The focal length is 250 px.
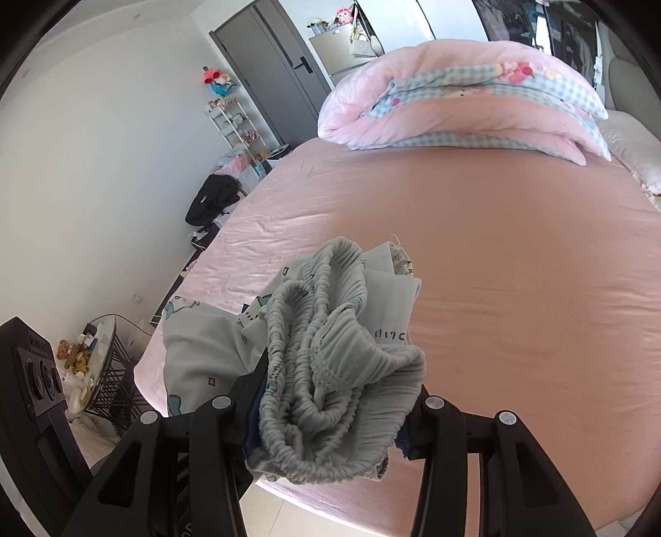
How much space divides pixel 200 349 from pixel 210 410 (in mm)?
63

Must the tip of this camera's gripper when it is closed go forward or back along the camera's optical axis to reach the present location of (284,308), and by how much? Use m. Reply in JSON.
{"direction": "back", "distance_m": 0.029}

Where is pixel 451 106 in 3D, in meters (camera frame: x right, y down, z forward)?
(0.319, -0.474, 0.489)

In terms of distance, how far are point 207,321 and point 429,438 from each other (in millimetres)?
128

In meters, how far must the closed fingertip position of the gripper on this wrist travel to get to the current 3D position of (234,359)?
0.057

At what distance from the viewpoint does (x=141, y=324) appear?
1.380 metres

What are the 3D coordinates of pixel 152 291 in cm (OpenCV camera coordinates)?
(-137.4, 3.7, 161.7)

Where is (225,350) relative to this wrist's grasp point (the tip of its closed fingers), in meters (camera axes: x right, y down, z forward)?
(-0.061, 0.000, 0.005)

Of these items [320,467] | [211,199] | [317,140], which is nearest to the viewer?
[320,467]

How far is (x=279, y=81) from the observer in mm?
1999

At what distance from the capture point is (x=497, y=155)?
21.26 inches

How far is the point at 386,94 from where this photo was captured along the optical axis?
1.938 ft

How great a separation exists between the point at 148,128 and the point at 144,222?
849mm

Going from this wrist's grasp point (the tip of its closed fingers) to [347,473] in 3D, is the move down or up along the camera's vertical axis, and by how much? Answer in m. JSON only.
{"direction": "down", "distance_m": 0.023}

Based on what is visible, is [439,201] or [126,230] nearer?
[439,201]

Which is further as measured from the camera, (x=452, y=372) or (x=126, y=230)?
(x=126, y=230)

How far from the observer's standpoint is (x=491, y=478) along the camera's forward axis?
48 mm

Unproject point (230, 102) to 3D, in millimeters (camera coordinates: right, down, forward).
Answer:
(-1002, -1844, 1910)

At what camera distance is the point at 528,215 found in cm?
37.8

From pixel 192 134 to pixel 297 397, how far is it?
2.552 metres

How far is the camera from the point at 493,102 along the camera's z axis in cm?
41.6

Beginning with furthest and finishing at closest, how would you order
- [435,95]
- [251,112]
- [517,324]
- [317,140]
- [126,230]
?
[251,112] → [126,230] → [317,140] → [435,95] → [517,324]

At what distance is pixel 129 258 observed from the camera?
1456 mm

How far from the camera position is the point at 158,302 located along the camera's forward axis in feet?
5.449

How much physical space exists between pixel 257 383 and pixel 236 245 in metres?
0.763

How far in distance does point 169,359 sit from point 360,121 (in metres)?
0.784

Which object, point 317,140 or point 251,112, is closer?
point 317,140
